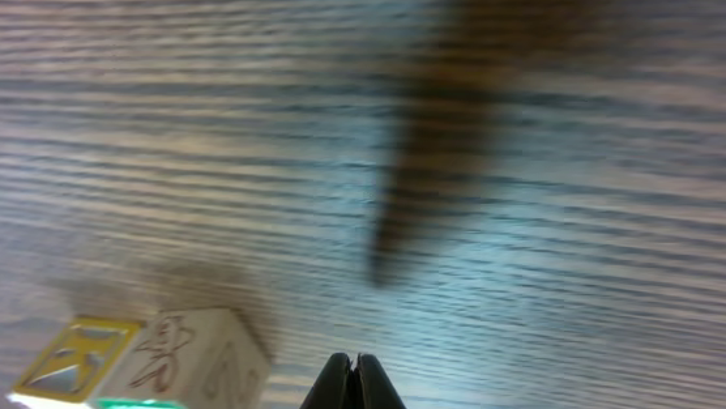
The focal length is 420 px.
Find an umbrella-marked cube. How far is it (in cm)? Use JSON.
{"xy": [156, 386], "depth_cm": 11.0}
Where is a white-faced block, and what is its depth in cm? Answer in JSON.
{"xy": [182, 391], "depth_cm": 10.8}
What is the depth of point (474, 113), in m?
0.073
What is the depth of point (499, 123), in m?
0.073
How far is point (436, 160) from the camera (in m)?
0.080
